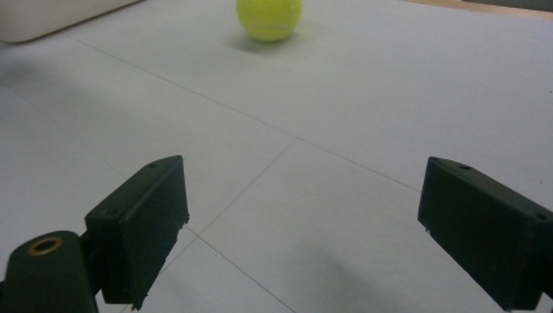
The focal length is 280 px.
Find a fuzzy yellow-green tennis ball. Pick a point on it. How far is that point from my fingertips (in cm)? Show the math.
Where the fingertips would meet: pixel (298, 178), depth ≈ 11.2 cm
Fuzzy yellow-green tennis ball: pixel (268, 16), depth ≈ 26.6 cm
Ahead = object depth - fingertip depth = 26.6 - 11.2 = 15.4 cm
Right of the fingertips ≈ -1.6 cm
Down from the fingertips ≈ -14.1 cm
Straight-line distance = sqrt(ahead^2 + right^2 + down^2) = sqrt(15.4^2 + (-1.6)^2 + (-14.1)^2) = 20.9 cm
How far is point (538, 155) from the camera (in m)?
0.175
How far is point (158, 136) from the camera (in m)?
0.209
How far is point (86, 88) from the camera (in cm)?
26.2
